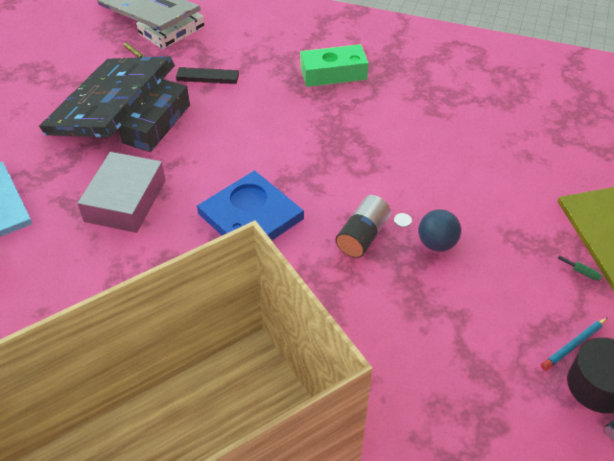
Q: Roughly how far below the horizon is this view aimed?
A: About 49°
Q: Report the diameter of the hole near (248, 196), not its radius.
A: About 40 mm
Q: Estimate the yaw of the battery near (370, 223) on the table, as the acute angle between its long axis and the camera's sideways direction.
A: About 60°
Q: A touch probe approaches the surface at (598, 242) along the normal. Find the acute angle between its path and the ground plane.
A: About 90°
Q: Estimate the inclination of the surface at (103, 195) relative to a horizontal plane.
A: About 0°
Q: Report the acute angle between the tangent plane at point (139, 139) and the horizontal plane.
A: About 90°
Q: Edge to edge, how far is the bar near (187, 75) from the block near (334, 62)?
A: About 80 mm
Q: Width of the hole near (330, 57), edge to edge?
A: About 20 mm
